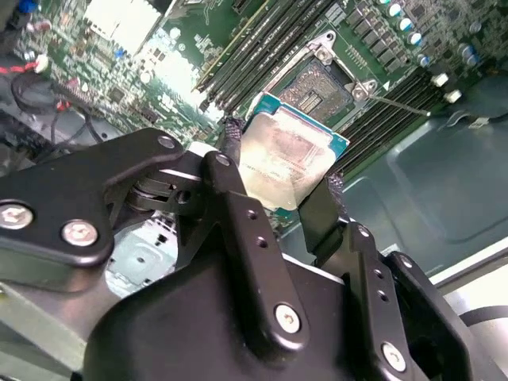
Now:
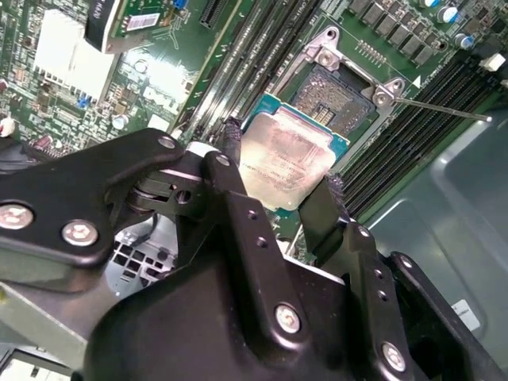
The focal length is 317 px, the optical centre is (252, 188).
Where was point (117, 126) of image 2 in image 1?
[143, 80]
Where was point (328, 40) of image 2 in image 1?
[326, 41]
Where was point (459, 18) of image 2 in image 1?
[422, 43]
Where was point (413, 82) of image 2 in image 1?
[384, 85]
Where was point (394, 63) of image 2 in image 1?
[372, 67]
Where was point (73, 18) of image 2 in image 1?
out of view
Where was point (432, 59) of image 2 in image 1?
[400, 69]
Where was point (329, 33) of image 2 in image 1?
[328, 36]
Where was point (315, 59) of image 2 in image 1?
[314, 53]
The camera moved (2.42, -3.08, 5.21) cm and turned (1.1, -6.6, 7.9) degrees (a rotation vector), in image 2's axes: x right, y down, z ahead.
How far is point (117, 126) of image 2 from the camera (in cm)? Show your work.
Match in image 1: (143, 80)
Lens distortion: small
Without the rotation = (143, 80) rotated by (-1.1, 6.6, -7.9) degrees = (170, 103)
Disparity in x = 170 − 117 = 53 px
Pixels from centre = 170 − 252 = -82 px
Depth = (focal length × move right − pixels from centre × move ahead) / disparity = (317 × 2.42 − (-82) × 5.21) / 53 = (767.14 − (-427.22)) / 53 = 1194.36 / 53 = 22.5 cm
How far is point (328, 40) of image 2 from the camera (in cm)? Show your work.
Match in image 1: (326, 41)
Lens distortion: small
Without the rotation = (326, 41) rotated by (-1.1, 6.6, -7.9) degrees = (343, 33)
Disparity in x = 343 − 328 = 15 px
Pixels from centre = 343 − 252 = 91 px
Depth = (focal length × move right − pixels from centre × move ahead) / disparity = (317 × 2.42 − 91 × 5.21) / 15 = (767.14 − 474.11) / 15 = 293.03 / 15 = 19.5 cm
